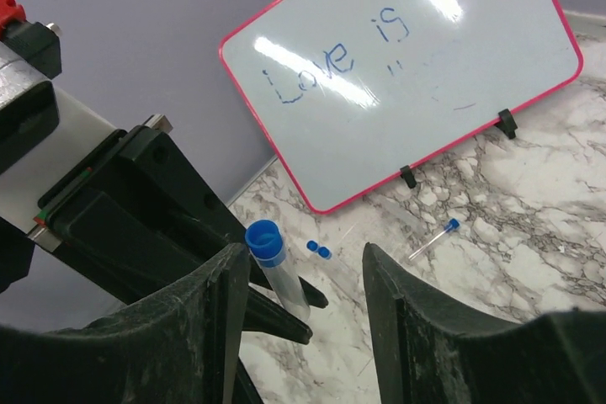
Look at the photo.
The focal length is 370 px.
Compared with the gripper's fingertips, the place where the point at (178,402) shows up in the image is lower.
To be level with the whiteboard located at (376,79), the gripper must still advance 37.8 centimetres.
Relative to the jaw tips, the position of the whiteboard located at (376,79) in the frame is higher.
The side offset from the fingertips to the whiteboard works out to 8.8 centimetres right.
